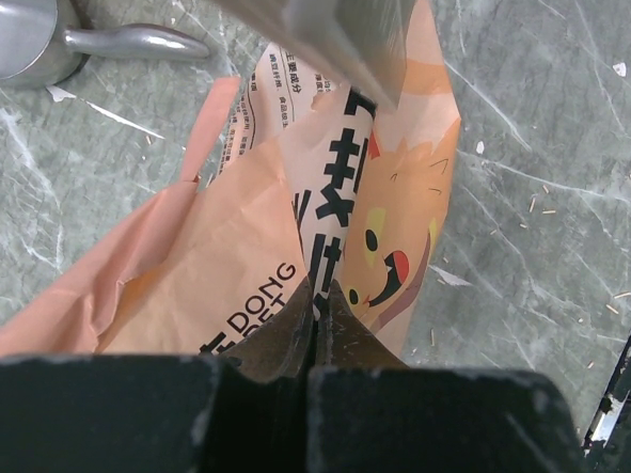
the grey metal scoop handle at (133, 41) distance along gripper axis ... 16.3 cm
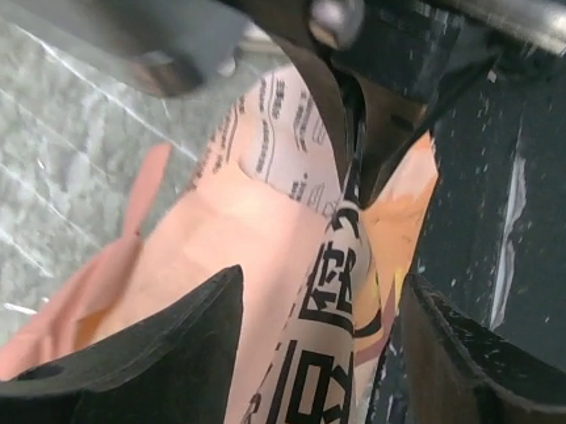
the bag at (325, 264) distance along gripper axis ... 1.1 cm
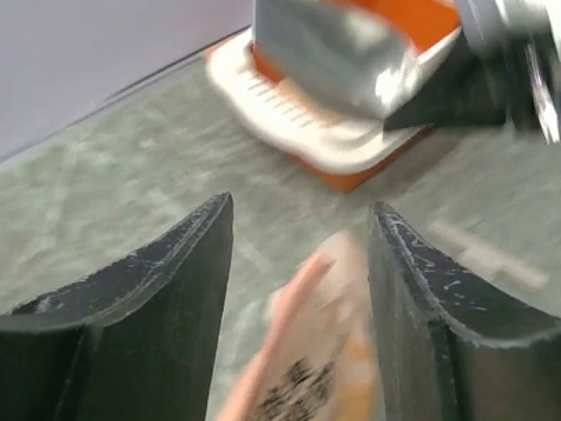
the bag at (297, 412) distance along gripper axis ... 1.5 cm
